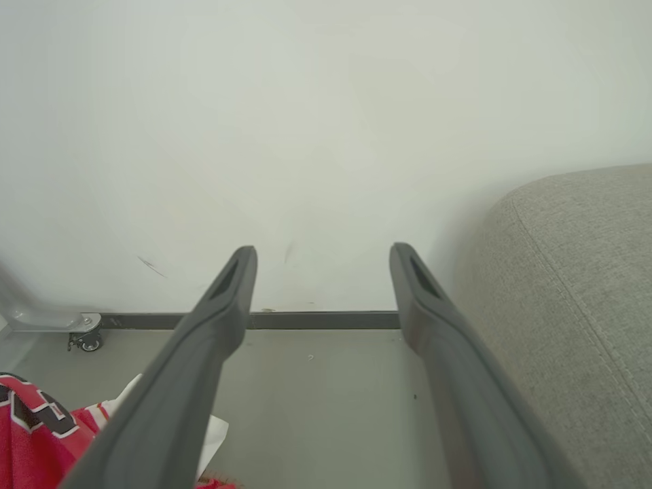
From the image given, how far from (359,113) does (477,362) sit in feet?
1.185

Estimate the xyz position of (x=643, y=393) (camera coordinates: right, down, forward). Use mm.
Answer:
(166, 78, 178)

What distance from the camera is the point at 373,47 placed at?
0.341m

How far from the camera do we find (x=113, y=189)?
1.594 feet

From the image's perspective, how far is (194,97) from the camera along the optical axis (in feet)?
1.278

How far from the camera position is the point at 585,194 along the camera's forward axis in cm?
29.9

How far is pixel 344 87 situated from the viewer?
36.8 centimetres

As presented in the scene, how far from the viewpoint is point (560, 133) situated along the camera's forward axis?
14.84 inches

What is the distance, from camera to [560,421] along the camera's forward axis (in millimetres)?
216

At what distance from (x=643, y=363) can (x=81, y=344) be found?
31.94 inches

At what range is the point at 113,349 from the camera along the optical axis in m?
0.659

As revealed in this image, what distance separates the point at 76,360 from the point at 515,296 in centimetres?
78.0

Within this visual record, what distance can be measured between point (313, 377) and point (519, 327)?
38.0cm

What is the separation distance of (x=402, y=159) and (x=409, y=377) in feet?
1.150

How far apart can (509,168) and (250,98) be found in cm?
31.7

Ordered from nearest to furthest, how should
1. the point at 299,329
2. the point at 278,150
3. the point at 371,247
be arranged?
1. the point at 278,150
2. the point at 371,247
3. the point at 299,329

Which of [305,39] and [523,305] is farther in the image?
[305,39]

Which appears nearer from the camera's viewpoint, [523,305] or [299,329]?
[523,305]

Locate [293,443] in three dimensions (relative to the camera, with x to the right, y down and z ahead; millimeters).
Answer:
(-48, 293, 491)

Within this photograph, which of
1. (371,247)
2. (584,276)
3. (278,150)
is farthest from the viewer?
(371,247)

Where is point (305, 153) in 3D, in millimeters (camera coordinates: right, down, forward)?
(-25, -115, 422)

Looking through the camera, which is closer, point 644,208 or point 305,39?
point 644,208

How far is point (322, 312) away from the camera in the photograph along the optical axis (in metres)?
0.618
